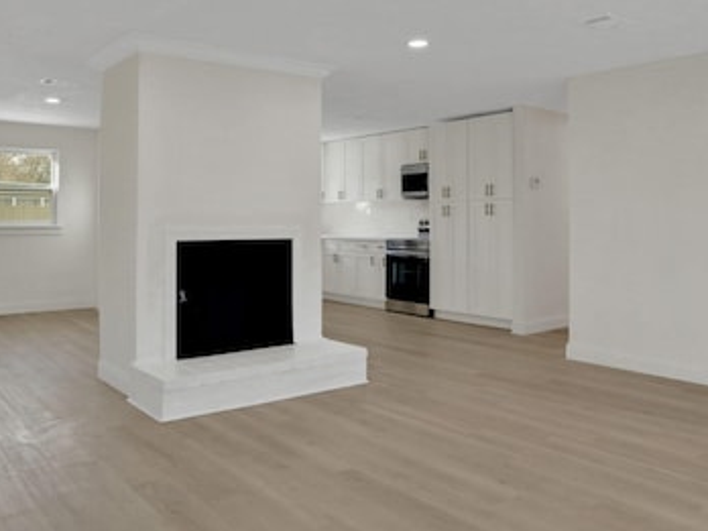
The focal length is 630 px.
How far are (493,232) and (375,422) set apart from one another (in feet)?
12.1

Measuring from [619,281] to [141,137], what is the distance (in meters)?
3.97

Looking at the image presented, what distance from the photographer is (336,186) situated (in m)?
9.53

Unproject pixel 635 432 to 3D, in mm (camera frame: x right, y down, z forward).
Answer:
(1631, 955, 3730)

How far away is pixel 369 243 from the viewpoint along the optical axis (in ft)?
28.6

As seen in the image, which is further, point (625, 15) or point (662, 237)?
point (662, 237)

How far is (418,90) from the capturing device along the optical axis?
234 inches

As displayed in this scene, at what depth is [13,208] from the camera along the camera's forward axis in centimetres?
815

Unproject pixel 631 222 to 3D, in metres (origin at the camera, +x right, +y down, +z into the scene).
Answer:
(2.29, -0.36, 5.19)

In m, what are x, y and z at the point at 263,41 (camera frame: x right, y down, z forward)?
(-0.63, -1.57, 4.28)

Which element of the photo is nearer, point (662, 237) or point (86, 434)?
point (86, 434)

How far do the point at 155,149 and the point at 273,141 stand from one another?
94 centimetres

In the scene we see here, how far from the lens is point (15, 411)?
4072mm

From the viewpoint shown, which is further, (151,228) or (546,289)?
(546,289)

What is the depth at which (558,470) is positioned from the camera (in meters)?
3.16

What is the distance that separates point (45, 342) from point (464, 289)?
4514 mm

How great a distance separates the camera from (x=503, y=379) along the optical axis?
4940 millimetres

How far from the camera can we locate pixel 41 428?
3.76m

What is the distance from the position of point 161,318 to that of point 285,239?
1.11 meters

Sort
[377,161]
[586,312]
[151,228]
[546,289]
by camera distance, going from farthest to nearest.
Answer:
[377,161]
[546,289]
[586,312]
[151,228]

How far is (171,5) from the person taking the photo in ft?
11.7

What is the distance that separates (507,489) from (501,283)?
13.8 ft

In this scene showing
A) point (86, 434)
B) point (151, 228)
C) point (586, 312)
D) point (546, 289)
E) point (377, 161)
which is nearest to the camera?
point (86, 434)
